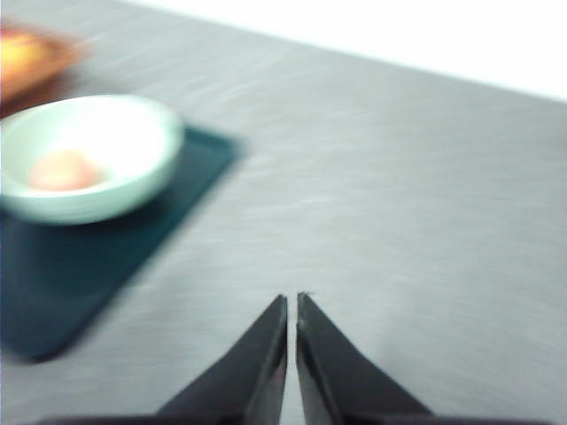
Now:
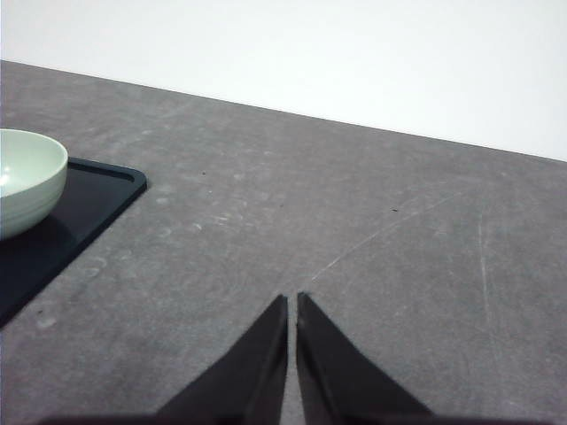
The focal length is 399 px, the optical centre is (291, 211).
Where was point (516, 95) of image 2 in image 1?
out of view
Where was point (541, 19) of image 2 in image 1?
out of view
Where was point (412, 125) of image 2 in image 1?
[540, 83]
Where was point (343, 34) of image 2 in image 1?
out of view
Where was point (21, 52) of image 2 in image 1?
out of view
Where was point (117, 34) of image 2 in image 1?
out of view
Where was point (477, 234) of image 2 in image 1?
out of view
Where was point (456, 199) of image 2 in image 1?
out of view
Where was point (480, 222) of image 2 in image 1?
out of view
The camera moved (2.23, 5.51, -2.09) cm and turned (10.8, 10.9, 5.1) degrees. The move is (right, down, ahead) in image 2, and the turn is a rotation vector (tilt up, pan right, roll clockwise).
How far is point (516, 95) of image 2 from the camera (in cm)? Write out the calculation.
Match in image 1: out of view, so can't triangulate
Depth by eye ≈ 65.5 cm
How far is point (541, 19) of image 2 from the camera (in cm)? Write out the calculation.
Match in image 1: out of view, so can't triangulate
Depth by eye ≈ 59.8 cm
